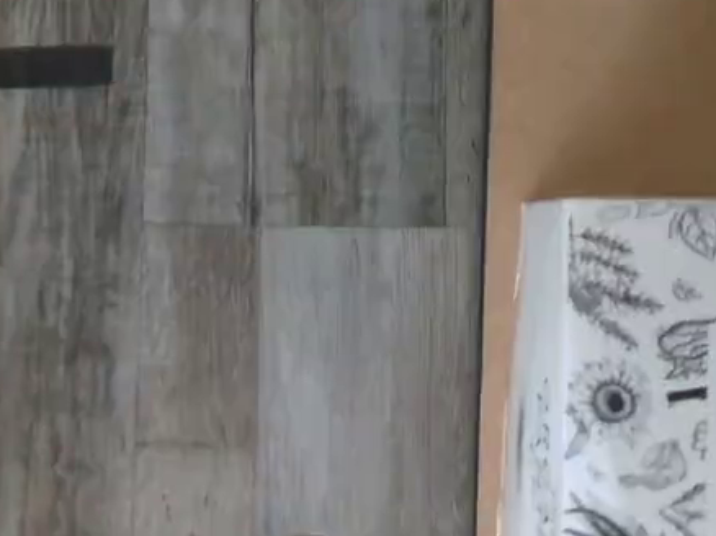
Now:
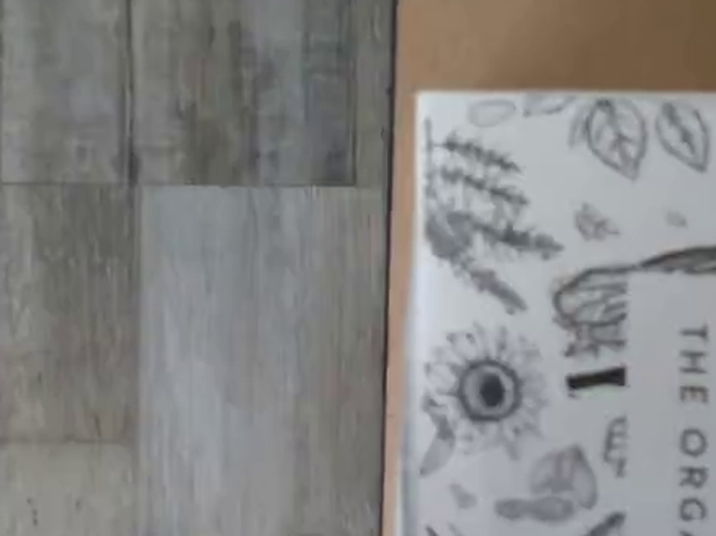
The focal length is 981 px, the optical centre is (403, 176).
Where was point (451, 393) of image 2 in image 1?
[587, 403]
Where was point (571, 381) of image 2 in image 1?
[669, 396]
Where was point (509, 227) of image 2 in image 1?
[627, 292]
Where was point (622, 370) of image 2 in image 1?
[704, 388]
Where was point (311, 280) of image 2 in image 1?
[406, 309]
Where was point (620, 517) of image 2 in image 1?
[702, 486]
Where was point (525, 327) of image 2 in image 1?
[638, 359]
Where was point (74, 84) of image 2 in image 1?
[205, 139]
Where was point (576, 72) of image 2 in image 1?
[642, 139]
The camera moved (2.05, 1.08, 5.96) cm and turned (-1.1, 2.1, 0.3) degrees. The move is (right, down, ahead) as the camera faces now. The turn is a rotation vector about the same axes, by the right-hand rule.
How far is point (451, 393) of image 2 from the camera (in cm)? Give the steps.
Match in image 1: (587, 403)
Lens distortion: small
Corrected for the turn = (587, 403) rotated by (1.1, -2.1, -0.3) degrees = (550, 381)
Disparity in x = 550 − 451 = 99 px
Pixels from centre = 550 − 403 = 147 px
Depth = (focal length × move right − pixels from centre × move ahead) / disparity = (981 × 2.05 − 147 × 5.96) / 99 = (2011.05 − 876.12) / 99 = 1134.93 / 99 = 11.5 cm
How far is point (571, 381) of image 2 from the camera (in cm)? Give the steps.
Match in image 1: (669, 396)
Lens distortion: small
Corrected for the turn = (669, 396) rotated by (1.1, -2.1, -0.3) degrees = (631, 373)
Disparity in x = 631 − 571 = 60 px
Pixels from centre = 631 − 403 = 228 px
Depth = (focal length × move right − pixels from centre × move ahead) / disparity = (981 × 2.05 − 228 × 5.96) / 60 = (2011.05 − 1358.88) / 60 = 652.17 / 60 = 10.9 cm
